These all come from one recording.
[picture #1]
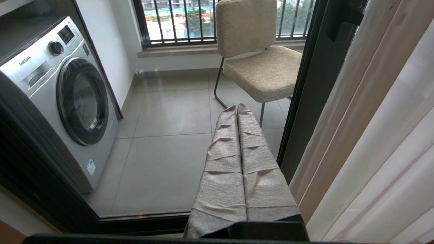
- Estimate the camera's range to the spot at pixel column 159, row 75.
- Roughly 1.79 metres
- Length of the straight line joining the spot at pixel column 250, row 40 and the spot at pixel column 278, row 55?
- Roughly 0.21 metres
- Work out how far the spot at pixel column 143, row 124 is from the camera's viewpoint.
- Roughly 1.46 metres
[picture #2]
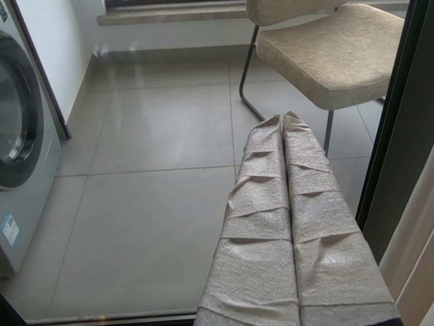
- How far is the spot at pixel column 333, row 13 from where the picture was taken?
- Roughly 1.47 metres
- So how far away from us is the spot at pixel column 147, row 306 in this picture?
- Roughly 1.09 metres
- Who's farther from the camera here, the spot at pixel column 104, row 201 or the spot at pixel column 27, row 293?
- The spot at pixel column 104, row 201
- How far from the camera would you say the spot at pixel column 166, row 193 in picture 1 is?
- Roughly 1.12 metres
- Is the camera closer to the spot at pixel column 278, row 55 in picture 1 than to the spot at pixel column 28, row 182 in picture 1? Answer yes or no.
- No
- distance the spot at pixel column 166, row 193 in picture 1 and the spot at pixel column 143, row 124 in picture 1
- Roughly 0.54 metres
